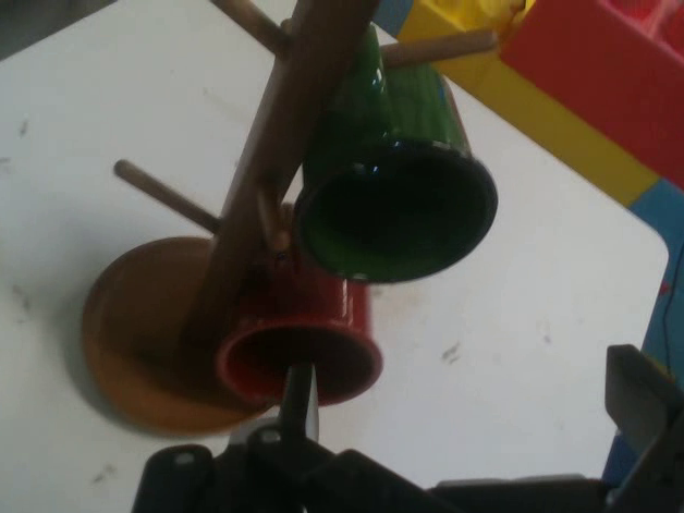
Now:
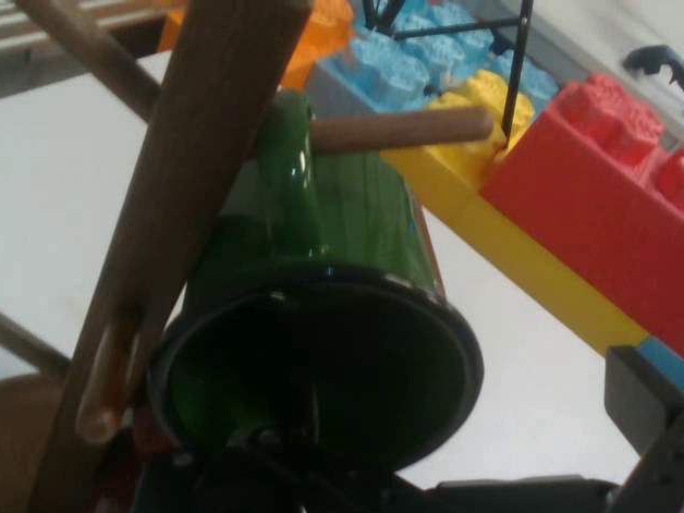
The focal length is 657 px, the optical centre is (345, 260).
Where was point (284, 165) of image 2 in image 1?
[368, 78]
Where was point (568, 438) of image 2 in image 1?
[575, 266]
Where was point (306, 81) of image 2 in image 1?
out of view
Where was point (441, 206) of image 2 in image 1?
[462, 72]
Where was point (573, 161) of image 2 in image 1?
[586, 19]
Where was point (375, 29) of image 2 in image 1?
out of view
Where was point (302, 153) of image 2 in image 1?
[378, 69]
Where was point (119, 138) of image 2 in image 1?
[181, 42]
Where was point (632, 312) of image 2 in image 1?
[643, 158]
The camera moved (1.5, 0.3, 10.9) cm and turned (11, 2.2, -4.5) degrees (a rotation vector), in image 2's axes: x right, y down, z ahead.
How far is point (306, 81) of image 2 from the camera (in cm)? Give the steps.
Same point in image 1: out of view, so can't triangulate
Depth ≈ 101.8 cm
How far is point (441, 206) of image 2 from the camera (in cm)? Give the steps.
Same point in image 1: (462, 72)
Lens distortion: small
With the camera's turn undone = (462, 72) rotated by (-11, -2.2, 4.5) degrees = (442, 212)
Disparity in y = 212 - 206 = 6 px, too small to triangulate
Depth ≈ 100.1 cm
